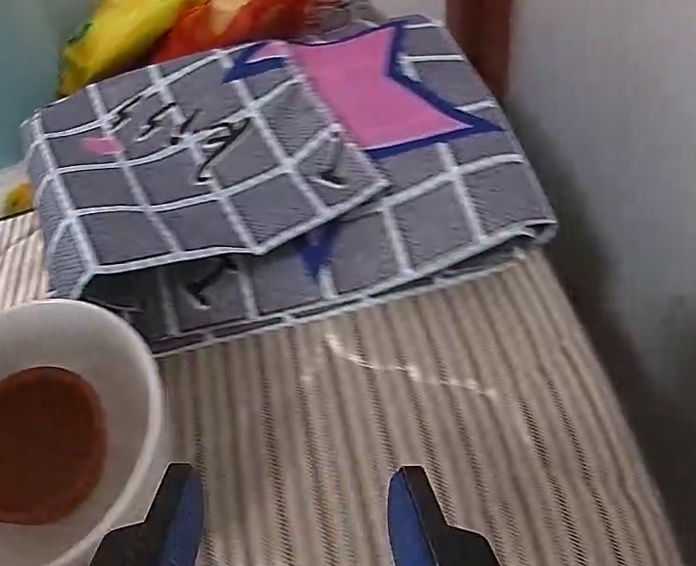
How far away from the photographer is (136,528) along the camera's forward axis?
0.284 ft

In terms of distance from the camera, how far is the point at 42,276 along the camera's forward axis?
30.9 cm

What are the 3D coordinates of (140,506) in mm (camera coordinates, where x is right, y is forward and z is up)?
(-66, 166, -70)

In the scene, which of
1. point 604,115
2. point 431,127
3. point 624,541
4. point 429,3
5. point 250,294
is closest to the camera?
point 624,541

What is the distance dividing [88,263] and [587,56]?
1.237 feet

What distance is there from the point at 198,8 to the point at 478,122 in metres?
0.202

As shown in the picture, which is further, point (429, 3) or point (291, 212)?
point (429, 3)

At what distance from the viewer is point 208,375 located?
0.260 metres

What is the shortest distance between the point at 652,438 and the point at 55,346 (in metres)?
0.417

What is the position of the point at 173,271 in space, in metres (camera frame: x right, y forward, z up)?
(-0.086, 0.278, 0.007)

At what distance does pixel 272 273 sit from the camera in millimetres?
286

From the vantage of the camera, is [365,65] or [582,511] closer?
[582,511]

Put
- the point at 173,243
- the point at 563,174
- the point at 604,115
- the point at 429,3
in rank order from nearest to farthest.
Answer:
the point at 173,243
the point at 604,115
the point at 563,174
the point at 429,3

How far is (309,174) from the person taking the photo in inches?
11.73

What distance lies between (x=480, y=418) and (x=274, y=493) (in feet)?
0.306

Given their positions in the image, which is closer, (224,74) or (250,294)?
(250,294)

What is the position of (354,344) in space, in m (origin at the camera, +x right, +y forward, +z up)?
(0.003, 0.270, -0.029)

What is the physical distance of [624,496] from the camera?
0.214 metres

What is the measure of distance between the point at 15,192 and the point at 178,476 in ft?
1.011

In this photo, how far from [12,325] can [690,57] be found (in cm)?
38.5

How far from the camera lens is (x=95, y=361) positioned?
0.216 meters

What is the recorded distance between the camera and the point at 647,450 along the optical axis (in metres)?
0.408

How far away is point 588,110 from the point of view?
1.363 feet
